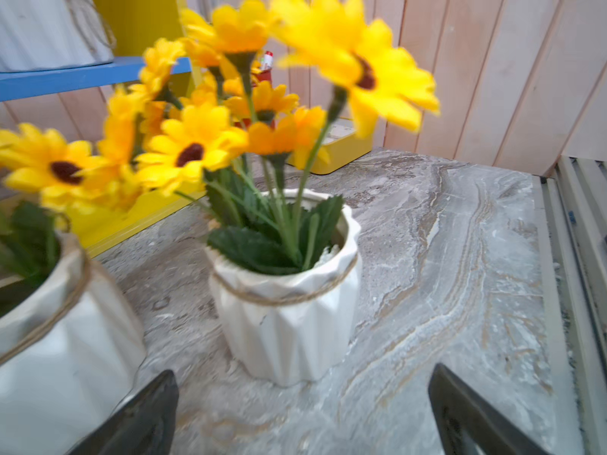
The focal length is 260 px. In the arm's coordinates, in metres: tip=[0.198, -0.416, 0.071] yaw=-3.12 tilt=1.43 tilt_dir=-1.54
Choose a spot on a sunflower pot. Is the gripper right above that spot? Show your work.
Sunflower pot: at (288, 318)
Spot straight below the gripper: (309, 446)
Error right in the picture ≈ -0.007 m
Error up in the picture ≈ 0.028 m
Picture right, in the arm's axes = (cos(yaw), sin(yaw)) = (cos(-3.12), sin(-3.12)) = (-1.000, -0.022)
Picture up, in the arm's axes = (-sin(yaw), cos(yaw)) = (0.022, -1.000)
Move = error right × picture right + error up × picture up = -0.007 × (-1.000, -0.022) + 0.028 × (0.022, -1.000) = (0.008, -0.028) m
Goal = tip + move = (0.198, -0.416) + (0.008, -0.028) = (0.206, -0.444) m
Distance to move = √(0.008² + (-0.028)²) = 0.029 m
Lined up (within 0.02 m)? 0.029 ≥ 0.02, so no
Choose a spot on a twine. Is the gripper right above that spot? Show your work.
Twine: at (260, 300)
Spot straight below the gripper: (309, 446)
Error right in the picture ≈ -0.020 m
Error up in the picture ≈ 0.031 m
Picture right, in the arm's axes = (cos(yaw), sin(yaw)) = (cos(-3.12), sin(-3.12)) = (-1.000, -0.022)
Picture up, in the arm's axes = (-sin(yaw), cos(yaw)) = (0.022, -1.000)
Move = error right × picture right + error up × picture up = -0.020 × (-1.000, -0.022) + 0.031 × (0.022, -1.000) = (0.021, -0.031) m
Goal = tip + move = (0.198, -0.416) + (0.021, -0.031) = (0.219, -0.447) m
Distance to move = √(0.021² + (-0.031)²) = 0.037 m
Lined up (within 0.02 m)? 0.037 ≥ 0.02, so no
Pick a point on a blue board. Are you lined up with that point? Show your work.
Blue board: at (12, 86)
Spot straight below the gripper: (309, 446)
Error right in the picture ≈ -0.196 m
Error up in the picture ≈ 0.146 m
Picture right, in the arm's axes = (cos(yaw), sin(yaw)) = (cos(-3.12), sin(-3.12)) = (-1.000, -0.022)
Picture up, in the arm's axes = (-sin(yaw), cos(yaw)) = (0.022, -1.000)
Move = error right × picture right + error up × picture up = -0.196 × (-1.000, -0.022) + 0.146 × (0.022, -1.000) = (0.199, -0.142) m
Goal = tip + move = (0.198, -0.416) + (0.199, -0.142) = (0.397, -0.558) m
Distance to move = √(0.199² + (-0.142)²) = 0.244 m
Lined up (within 0.02 m)? 0.244 ≥ 0.02, so no
